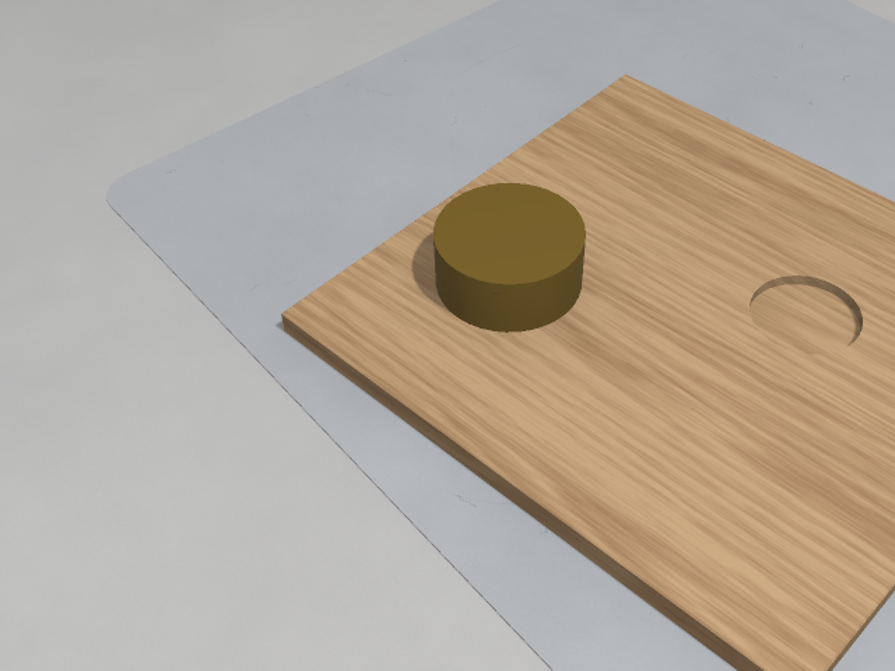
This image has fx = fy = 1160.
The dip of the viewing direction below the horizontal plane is 47 deg.
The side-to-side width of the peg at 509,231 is 4.6 cm.
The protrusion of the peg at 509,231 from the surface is 2.0 cm.
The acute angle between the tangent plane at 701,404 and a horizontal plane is 0 deg.
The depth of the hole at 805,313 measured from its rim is 0.4 cm.
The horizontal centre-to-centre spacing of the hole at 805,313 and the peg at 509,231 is 9.0 cm.
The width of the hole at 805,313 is 3.3 cm.
